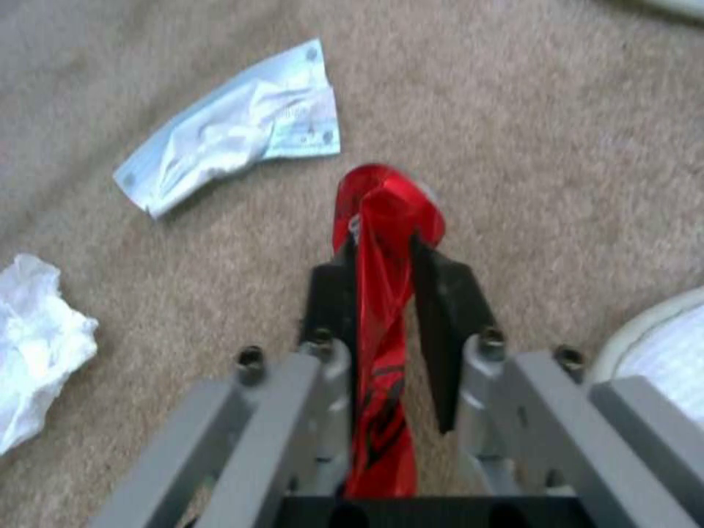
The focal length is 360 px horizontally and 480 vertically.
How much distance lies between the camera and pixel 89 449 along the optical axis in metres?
0.191

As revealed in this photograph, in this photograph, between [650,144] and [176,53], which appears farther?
[176,53]

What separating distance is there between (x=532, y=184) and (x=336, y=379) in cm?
18.2

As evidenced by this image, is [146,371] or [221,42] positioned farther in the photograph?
[221,42]

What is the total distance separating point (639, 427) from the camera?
0.064 m

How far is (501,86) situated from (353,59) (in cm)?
11.2

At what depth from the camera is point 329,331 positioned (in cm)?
8.7

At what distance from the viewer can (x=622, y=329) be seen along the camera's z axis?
0.159m

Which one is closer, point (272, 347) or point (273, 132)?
point (272, 347)

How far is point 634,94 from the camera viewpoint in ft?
0.739

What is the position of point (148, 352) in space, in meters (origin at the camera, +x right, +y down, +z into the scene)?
(-0.120, 0.039, 0.209)

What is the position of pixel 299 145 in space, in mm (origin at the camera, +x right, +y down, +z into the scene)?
(-36, -60, 238)

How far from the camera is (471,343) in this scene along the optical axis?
0.086 m

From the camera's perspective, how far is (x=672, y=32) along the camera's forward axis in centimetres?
23.8

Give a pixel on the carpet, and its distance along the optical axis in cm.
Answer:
(550, 132), 22.6 cm

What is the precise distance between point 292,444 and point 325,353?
2.4 centimetres

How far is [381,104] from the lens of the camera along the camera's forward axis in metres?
0.258

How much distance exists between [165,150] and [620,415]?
10.77 inches
